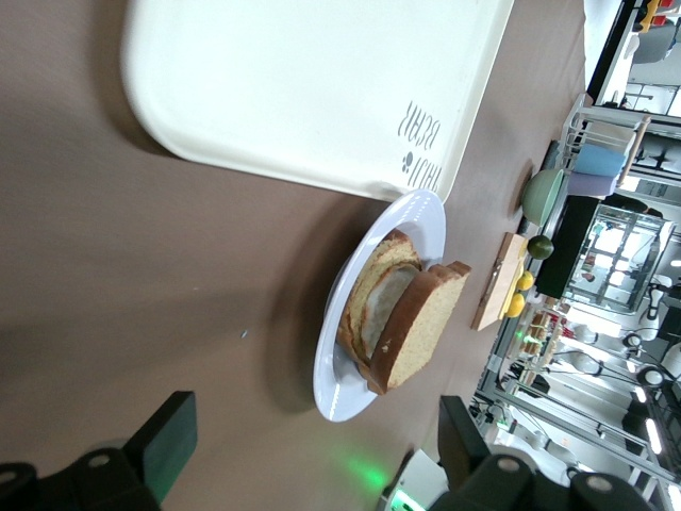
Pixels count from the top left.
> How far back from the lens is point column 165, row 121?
0.166 m.
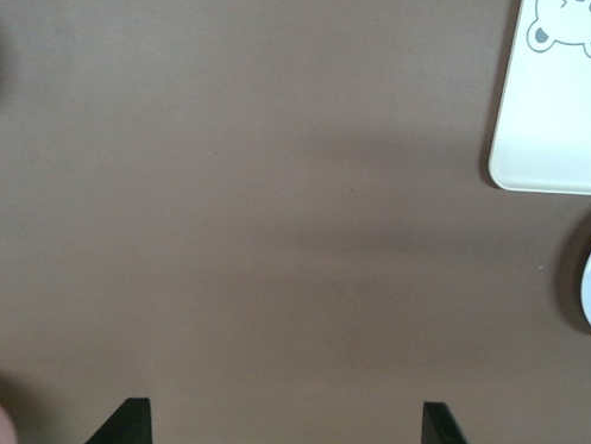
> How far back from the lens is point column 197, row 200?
0.521 m.
